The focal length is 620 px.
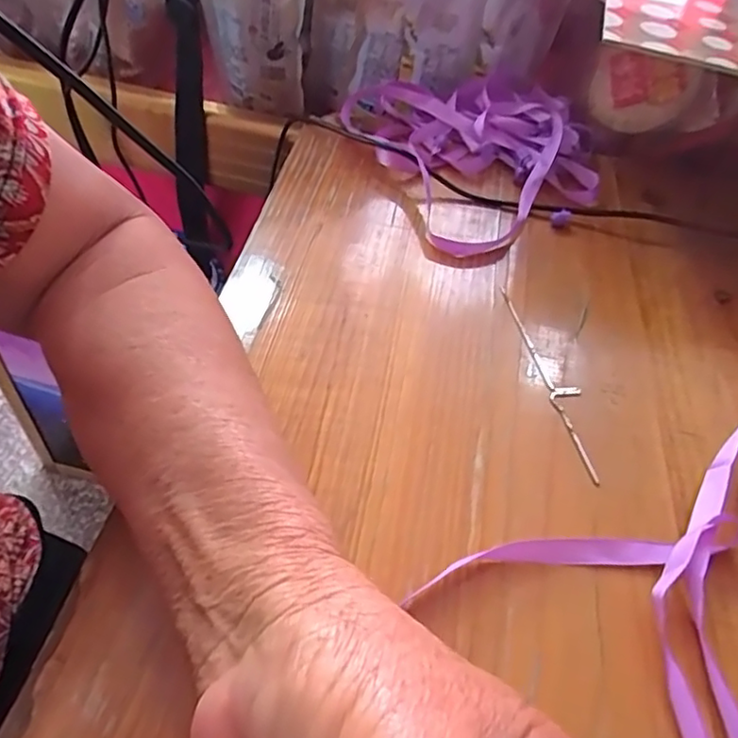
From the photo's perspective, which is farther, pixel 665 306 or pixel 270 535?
pixel 665 306

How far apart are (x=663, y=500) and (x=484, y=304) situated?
132mm

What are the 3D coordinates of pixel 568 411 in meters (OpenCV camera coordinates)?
(0.093, 0.020, 0.291)

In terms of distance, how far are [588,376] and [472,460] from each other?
0.267ft

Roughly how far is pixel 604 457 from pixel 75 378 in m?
0.220

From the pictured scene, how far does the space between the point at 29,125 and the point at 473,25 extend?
1.144ft

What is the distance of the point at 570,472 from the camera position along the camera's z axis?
0.267m

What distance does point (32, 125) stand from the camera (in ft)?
0.784

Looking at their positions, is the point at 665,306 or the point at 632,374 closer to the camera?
the point at 632,374

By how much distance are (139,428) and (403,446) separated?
0.113 m

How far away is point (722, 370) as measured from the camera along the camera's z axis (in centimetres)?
31.8

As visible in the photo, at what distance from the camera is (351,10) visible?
18.24 inches

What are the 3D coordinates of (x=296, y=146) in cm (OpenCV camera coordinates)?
(-5.1, -15.6, 43.9)

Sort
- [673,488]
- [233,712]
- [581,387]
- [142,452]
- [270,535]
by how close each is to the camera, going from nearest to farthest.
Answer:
[233,712], [270,535], [142,452], [673,488], [581,387]

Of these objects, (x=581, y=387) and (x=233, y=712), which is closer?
(x=233, y=712)

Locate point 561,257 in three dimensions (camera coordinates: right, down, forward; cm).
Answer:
(11.4, -6.6, 37.0)

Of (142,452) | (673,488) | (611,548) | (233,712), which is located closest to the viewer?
(233,712)

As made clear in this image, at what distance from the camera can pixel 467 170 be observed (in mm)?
419

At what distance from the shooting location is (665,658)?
22.0 centimetres

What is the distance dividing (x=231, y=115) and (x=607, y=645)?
0.459m

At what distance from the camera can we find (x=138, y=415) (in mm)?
207

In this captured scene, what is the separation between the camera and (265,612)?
0.148 meters

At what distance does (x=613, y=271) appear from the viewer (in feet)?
1.192
